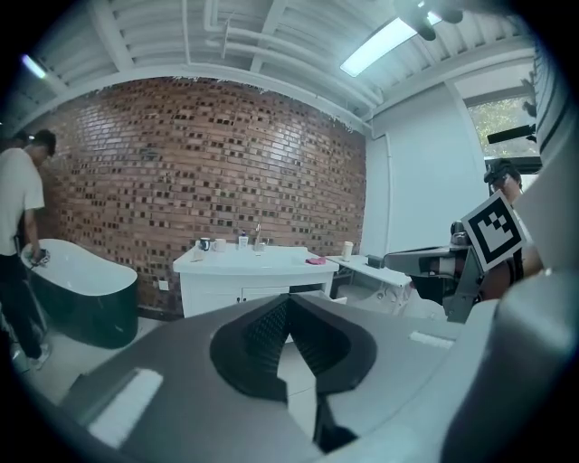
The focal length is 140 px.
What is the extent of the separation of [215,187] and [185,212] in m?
0.317

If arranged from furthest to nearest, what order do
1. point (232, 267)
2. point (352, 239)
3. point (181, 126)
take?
1. point (352, 239)
2. point (181, 126)
3. point (232, 267)

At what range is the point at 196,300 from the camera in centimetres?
61.5

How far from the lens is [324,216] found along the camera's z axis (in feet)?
4.794

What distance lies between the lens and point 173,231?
899 mm

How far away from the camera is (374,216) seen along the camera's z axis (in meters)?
1.599

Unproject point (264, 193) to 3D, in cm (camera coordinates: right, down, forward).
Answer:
(-22.4, -31.9, 117.8)

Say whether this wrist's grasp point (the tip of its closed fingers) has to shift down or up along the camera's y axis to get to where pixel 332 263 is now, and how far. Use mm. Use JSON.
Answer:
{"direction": "down", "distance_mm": 196}

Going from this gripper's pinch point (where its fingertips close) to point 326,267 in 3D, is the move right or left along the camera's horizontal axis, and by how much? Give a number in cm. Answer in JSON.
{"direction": "right", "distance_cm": 23.5}

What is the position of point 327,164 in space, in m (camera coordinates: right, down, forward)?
(0.429, -0.743, 1.426)

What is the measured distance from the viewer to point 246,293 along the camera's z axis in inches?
28.52

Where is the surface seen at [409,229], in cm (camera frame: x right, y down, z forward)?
(126.2, -0.6, 117.6)

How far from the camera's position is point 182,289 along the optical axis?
581 mm

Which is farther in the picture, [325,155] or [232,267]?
[325,155]

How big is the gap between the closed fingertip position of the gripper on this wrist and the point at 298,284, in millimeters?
798

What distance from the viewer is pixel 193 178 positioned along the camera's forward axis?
3.038 feet

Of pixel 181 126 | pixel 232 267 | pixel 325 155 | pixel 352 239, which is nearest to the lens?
pixel 232 267

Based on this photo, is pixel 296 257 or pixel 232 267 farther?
pixel 296 257

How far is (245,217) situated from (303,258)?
0.595 metres

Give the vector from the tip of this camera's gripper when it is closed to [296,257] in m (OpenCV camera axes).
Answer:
(0.044, 0.170, 0.982)

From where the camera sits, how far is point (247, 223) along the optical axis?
1144 millimetres

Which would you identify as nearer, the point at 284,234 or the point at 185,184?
the point at 185,184

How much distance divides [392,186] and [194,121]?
2.143 metres

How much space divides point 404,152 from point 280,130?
4.662 feet

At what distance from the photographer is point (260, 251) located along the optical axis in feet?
3.702

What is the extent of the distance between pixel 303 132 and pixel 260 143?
51.0 cm

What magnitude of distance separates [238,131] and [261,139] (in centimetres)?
22.5
